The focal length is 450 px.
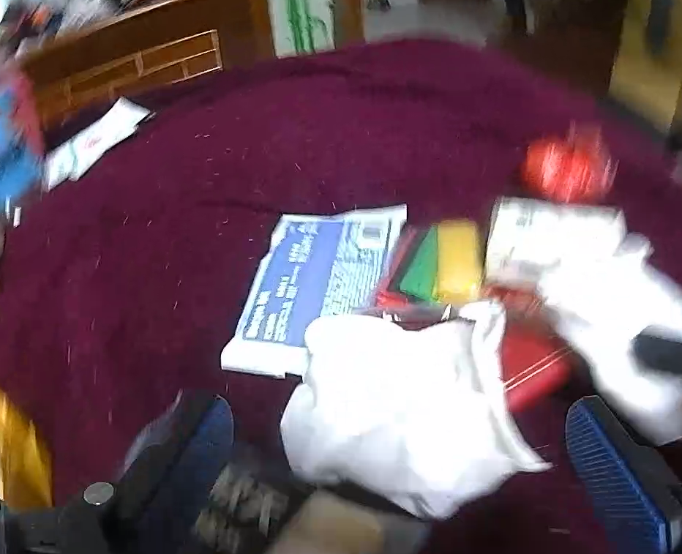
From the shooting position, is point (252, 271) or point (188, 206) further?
point (188, 206)

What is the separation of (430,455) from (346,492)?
0.117ft

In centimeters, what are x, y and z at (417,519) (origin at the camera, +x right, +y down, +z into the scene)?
(2.8, 9.6, 15.7)

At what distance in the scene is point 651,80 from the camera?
1548mm

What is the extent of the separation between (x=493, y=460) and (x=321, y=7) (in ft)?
4.343

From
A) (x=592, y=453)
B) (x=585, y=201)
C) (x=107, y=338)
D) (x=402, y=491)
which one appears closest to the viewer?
(x=592, y=453)

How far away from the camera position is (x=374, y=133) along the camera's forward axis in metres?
0.415

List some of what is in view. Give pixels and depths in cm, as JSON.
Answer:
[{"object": "black pouch", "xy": [259, 508], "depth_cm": 14.3}, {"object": "blue-and-white pack", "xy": [318, 280], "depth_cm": 25.4}]

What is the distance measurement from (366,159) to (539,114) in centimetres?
20.2

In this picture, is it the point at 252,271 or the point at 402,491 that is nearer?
the point at 402,491

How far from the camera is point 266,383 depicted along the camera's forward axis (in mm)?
228

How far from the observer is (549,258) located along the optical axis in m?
0.205

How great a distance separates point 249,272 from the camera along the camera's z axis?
0.952 feet

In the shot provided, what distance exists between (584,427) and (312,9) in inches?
52.96

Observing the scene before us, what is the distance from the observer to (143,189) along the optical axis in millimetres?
381

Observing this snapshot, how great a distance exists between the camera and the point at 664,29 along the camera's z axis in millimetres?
1353

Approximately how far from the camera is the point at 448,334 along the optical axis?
18.3 centimetres

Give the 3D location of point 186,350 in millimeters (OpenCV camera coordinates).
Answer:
(-89, 42, 247)
